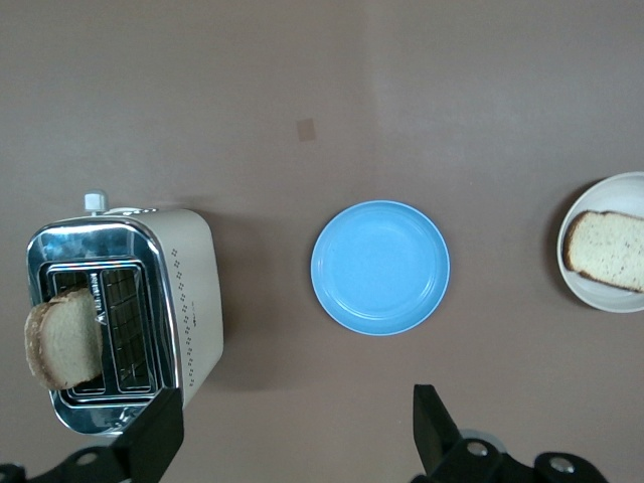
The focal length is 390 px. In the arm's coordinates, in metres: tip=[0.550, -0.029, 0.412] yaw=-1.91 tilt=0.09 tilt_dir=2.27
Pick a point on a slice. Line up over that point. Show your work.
Slice: pixel (63, 341)
Where the gripper would land: (331, 241)
Offset right in the image: about -0.270 m
Offset up in the image: about -0.069 m
Image right, in the arm's axes = (cos(yaw), sin(yaw)) = (cos(-1.91), sin(-1.91)) = (-0.333, -0.943)
Image up, in the arm's axes = (-sin(yaw), cos(yaw)) = (0.943, -0.333)
Move = offset right * image right + offset up * image up = -0.270 * (-0.333, -0.943) + (-0.069) * (0.943, -0.333) = (0.025, 0.278) m
New position = tip + move = (0.550, -0.029) + (0.025, 0.278) = (0.575, 0.249) m
Distance to move = sqrt(0.025^2 + 0.278^2) = 0.279 m
Already lined up (within 0.02 m)? 0.279 >= 0.02, so no
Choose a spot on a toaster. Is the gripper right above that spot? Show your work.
Toaster: pixel (146, 262)
Where the gripper would land: (331, 241)
Offset right in the image: about -0.187 m
Offset up in the image: about 0.008 m (measured in the arm's xy plane; from this camera angle, the point appears below the landing spot)
Image right, in the arm's axes = (cos(yaw), sin(yaw)) = (cos(-1.91), sin(-1.91)) = (-0.333, -0.943)
Image up, in the arm's axes = (-sin(yaw), cos(yaw)) = (0.943, -0.333)
Move = offset right * image right + offset up * image up = -0.187 * (-0.333, -0.943) + 0.008 * (0.943, -0.333) = (0.070, 0.174) m
New position = tip + move = (0.550, -0.029) + (0.070, 0.174) = (0.620, 0.145) m
Distance to move = sqrt(0.070^2 + 0.174^2) = 0.188 m
Lined up (within 0.02 m)? 0.188 >= 0.02, so no
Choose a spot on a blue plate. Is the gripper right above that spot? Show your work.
Blue plate: pixel (380, 257)
Where the gripper would land: (331, 241)
Offset right in the image: about 0.073 m
Offset up in the image: about -0.025 m
Image right, in the arm's axes = (cos(yaw), sin(yaw)) = (cos(-1.91), sin(-1.91)) = (-0.333, -0.943)
Image up, in the arm's axes = (-sin(yaw), cos(yaw)) = (0.943, -0.333)
Move = offset right * image right + offset up * image up = 0.073 * (-0.333, -0.943) + (-0.025) * (0.943, -0.333) = (-0.048, -0.061) m
New position = tip + move = (0.550, -0.029) + (-0.048, -0.061) = (0.502, -0.090) m
Distance to move = sqrt((-0.048)^2 + (-0.061)^2) = 0.078 m
Lined up (within 0.02 m)? 0.078 >= 0.02, so no
